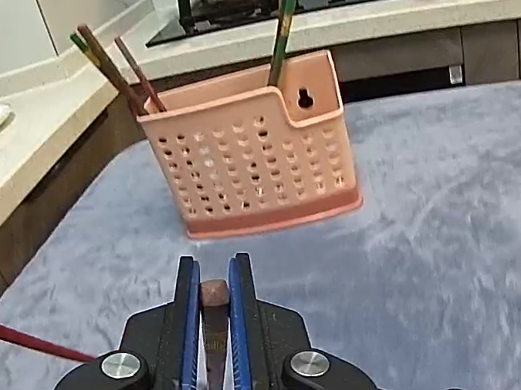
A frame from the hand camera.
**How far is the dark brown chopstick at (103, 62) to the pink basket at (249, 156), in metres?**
~0.158 m

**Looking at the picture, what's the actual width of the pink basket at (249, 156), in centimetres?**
I'd estimate 17.7 cm.

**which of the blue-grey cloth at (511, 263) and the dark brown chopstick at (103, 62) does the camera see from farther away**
My answer is the dark brown chopstick.

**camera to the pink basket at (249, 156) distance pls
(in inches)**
Roughly 17.3 in.

